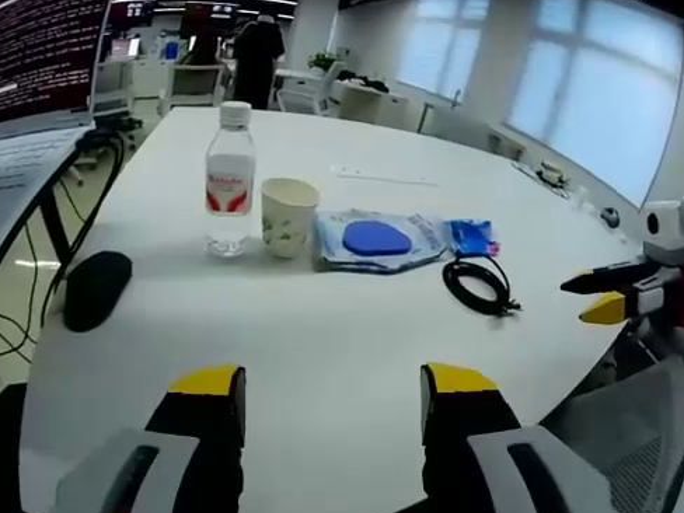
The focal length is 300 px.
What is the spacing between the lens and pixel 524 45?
2039 millimetres

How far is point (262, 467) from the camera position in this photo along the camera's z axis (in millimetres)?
167

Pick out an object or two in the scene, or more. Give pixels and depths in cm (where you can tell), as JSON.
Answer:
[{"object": "wet wipes pack", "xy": [379, 240], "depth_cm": 41.9}, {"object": "monitor", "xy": [28, 42]}, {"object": "paper cup", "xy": [286, 216], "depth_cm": 31.5}, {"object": "black computer mouse", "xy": [97, 289], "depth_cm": 21.3}, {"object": "small blue packet", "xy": [471, 236], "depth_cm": 50.4}, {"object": "coiled black cable", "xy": [480, 283]}]

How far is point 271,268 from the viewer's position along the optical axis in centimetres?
33.8

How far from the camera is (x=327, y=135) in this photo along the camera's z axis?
87.1 centimetres

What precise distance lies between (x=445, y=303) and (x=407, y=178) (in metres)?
0.432

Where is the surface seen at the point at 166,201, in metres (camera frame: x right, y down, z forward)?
(-0.271, -0.082, 0.392)

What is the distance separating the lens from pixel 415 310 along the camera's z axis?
1.113 ft

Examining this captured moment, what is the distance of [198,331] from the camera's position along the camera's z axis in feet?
0.803

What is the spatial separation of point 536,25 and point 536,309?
3289 mm

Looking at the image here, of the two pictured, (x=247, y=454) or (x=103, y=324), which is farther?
(x=103, y=324)

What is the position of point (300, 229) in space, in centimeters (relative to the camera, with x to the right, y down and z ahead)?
(-4.7, -3.1, 33.3)

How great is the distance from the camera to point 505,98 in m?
2.453

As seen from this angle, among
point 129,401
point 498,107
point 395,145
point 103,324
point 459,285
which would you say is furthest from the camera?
point 498,107

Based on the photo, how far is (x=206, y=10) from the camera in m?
2.083

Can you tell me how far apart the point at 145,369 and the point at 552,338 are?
49.7 centimetres

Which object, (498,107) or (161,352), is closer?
(161,352)

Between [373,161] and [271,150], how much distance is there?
10.58 inches
